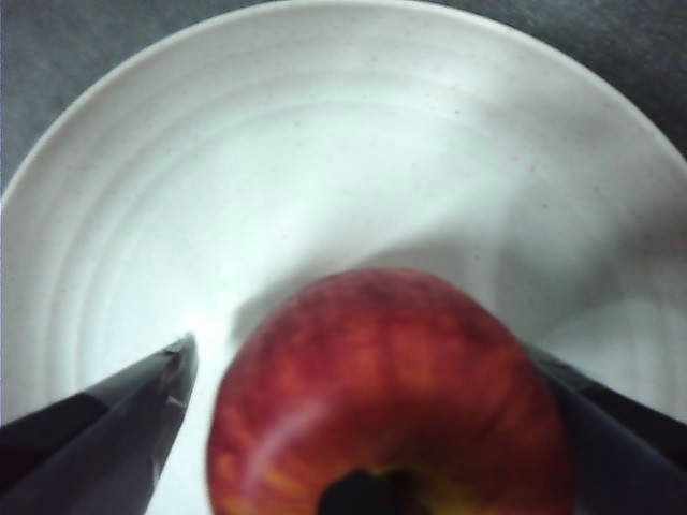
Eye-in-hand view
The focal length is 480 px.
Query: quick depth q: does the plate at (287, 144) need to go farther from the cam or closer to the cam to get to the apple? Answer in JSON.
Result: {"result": "closer"}
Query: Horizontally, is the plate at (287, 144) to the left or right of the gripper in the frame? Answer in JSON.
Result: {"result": "left"}
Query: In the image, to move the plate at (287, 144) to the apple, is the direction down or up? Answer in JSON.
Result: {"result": "down"}
